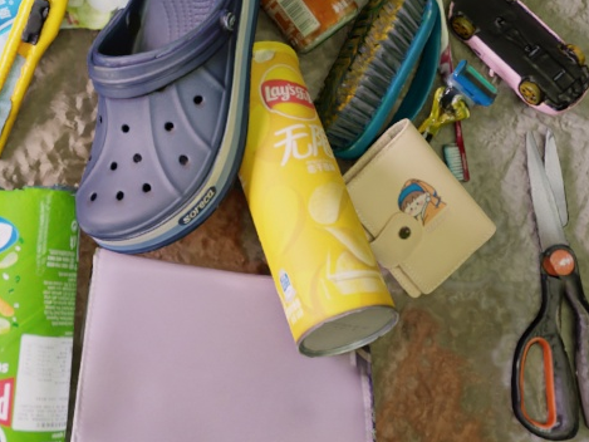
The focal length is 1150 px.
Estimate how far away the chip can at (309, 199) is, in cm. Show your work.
Opposite edges: (255, 45), (371, 343)
True size parallel to the image plane ≈ 21.9 cm
Size in the image = √((371 - 255)² + (343 - 45)²) = 320 px
Distance = focal length × true size / size in the image = 1150 × 21.9 / 320 = 78.7 cm
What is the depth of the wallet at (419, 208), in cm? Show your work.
Opposite edges: (361, 156), (459, 268)
True size parallel to the image plane ≈ 10.8 cm
Size in the image = √((459 - 361)² + (268 - 156)²) = 149 px
Distance = focal length × true size / size in the image = 1150 × 10.8 / 149 = 83.4 cm
